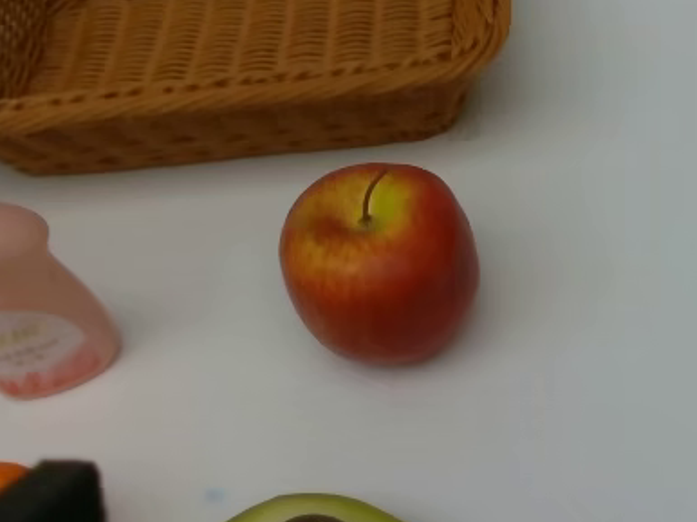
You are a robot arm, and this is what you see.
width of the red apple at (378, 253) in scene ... 77 mm
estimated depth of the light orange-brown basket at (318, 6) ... 621 mm
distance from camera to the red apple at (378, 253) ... 409 mm
